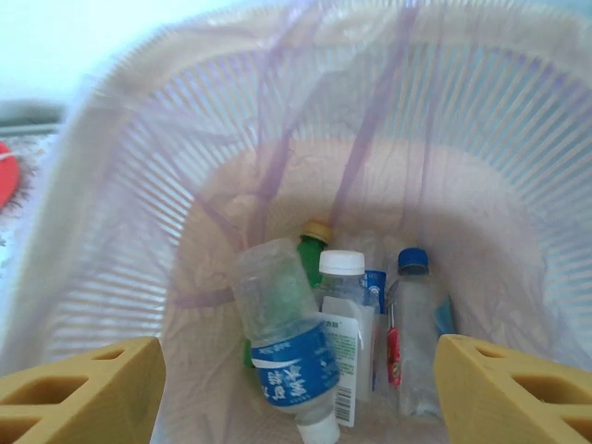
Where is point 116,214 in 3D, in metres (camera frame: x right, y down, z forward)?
(-0.089, -0.004, 0.178)

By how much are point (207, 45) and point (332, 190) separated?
18.9 centimetres

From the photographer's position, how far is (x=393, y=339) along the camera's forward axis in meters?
0.340

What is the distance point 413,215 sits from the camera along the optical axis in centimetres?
36.0

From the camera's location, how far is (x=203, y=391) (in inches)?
10.17

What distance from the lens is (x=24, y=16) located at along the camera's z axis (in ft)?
1.348

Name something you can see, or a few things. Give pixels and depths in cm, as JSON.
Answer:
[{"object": "bin", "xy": [121, 185], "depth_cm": 17.9}, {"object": "blue-labelled bottle", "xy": [278, 324], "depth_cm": 27.8}]

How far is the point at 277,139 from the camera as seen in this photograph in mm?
259

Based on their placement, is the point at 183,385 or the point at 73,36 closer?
the point at 183,385

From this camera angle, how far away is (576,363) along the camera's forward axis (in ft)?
0.569

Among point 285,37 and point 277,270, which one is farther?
point 277,270

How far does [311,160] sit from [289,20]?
12.9 centimetres

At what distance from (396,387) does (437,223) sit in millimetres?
154

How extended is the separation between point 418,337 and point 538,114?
22.0 cm

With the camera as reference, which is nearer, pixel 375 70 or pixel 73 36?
pixel 375 70

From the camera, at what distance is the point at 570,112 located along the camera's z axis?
0.553ft

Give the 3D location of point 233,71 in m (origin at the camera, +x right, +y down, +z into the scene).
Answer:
(-0.033, -0.079, 0.192)

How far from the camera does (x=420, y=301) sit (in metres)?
0.358
